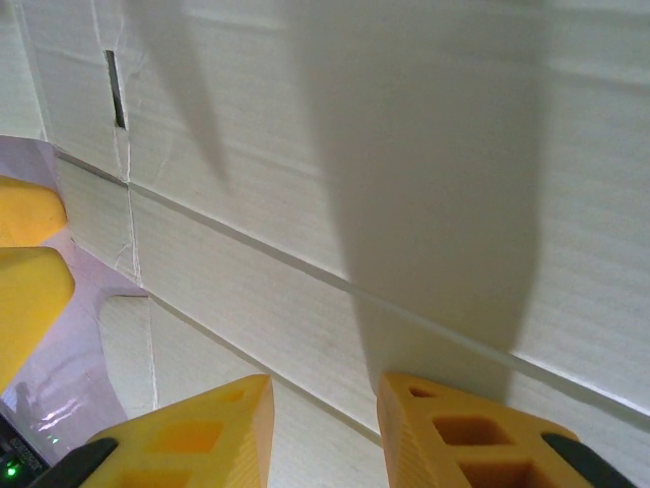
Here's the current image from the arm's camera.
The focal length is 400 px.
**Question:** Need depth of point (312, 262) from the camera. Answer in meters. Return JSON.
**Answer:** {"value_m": 0.092}

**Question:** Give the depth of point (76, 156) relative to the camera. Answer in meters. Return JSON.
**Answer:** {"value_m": 0.135}

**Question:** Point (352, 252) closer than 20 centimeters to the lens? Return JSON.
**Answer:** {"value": true}

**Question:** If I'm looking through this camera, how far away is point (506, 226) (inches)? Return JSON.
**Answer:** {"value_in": 2.6}

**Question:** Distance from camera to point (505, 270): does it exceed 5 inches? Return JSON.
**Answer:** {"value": false}

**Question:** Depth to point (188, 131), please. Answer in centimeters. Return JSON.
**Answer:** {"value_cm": 10.0}

